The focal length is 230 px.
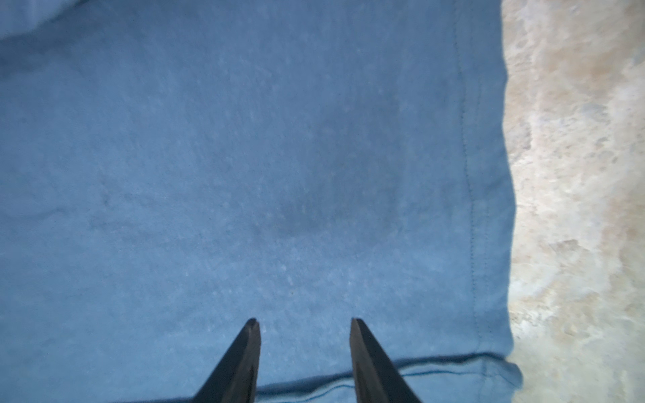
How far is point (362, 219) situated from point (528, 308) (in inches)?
4.47

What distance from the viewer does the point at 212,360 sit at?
15.3cm

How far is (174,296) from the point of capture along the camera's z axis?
0.466 ft

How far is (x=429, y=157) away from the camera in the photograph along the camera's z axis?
0.12 meters

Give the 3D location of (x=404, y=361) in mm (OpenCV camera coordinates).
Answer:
(62, 97, 147)

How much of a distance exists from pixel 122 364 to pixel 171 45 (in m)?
0.19

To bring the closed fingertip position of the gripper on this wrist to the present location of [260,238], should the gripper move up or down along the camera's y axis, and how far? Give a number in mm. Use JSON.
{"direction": "up", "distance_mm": 31}

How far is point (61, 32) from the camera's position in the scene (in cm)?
11.0

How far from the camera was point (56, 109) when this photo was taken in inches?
4.67

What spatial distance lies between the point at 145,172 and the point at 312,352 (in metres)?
0.14

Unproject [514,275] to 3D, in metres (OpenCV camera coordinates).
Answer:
(0.119, 0.040, 0.130)

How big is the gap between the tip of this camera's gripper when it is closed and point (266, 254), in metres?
0.05

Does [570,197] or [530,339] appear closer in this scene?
[570,197]

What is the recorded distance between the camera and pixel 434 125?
113 mm

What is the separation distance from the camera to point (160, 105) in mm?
116

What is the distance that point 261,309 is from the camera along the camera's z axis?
0.467 ft

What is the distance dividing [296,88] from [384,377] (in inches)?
4.44

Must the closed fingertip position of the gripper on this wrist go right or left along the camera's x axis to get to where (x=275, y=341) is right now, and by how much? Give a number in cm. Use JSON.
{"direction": "left", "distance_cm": 2.3}

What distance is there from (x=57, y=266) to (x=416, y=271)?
0.22 metres

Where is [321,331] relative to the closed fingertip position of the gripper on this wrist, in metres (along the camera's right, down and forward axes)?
(0.007, 0.027, 0.049)

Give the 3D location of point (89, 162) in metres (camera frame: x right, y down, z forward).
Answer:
(-0.121, -0.020, 0.124)

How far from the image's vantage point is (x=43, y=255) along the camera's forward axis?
0.14 m

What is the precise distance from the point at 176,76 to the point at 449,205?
0.507 ft

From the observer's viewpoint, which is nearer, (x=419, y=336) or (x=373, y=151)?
(x=373, y=151)

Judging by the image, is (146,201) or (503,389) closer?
(146,201)
